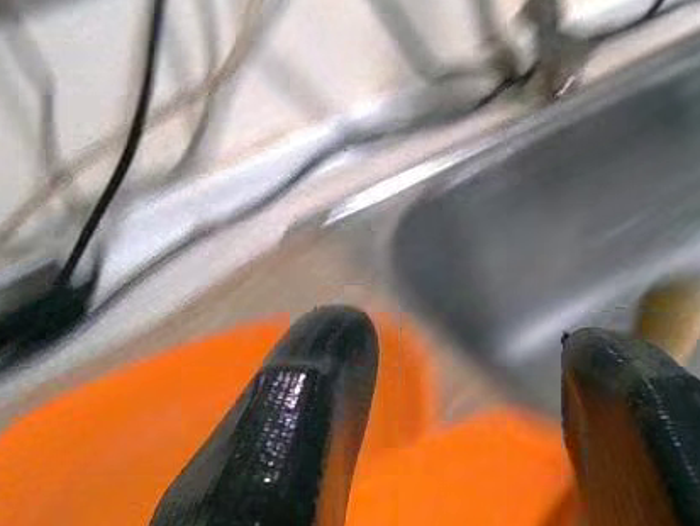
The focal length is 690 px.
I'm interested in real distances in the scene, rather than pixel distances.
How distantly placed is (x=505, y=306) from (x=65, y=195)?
330mm

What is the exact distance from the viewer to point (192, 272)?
1.581ft

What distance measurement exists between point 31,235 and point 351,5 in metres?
0.278

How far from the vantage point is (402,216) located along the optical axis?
467mm

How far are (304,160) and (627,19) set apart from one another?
1.058 feet

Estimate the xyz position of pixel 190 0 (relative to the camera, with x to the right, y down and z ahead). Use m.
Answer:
(-0.104, -0.172, 0.467)

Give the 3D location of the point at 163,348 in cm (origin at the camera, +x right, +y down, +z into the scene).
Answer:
(-10.8, 5.0, 41.2)

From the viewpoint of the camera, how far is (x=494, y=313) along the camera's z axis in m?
0.532

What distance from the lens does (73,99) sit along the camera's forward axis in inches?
18.17

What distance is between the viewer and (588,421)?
0.087 meters

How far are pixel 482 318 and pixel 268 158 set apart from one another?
8.02 inches

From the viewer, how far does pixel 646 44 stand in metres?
0.580

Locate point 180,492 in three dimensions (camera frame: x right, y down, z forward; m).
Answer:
(-0.016, 0.022, 0.066)

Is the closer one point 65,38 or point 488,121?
point 65,38

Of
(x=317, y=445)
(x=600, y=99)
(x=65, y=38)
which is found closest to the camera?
(x=317, y=445)

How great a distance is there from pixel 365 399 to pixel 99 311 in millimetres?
421

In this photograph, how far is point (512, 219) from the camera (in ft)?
1.692

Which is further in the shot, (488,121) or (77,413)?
(488,121)

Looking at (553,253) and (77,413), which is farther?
(553,253)

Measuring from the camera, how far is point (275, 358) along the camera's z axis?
8.0 cm

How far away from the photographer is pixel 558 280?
1.834 ft

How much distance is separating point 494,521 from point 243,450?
15.4 cm

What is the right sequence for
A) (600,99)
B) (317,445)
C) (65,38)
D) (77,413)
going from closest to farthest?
(317,445), (77,413), (65,38), (600,99)
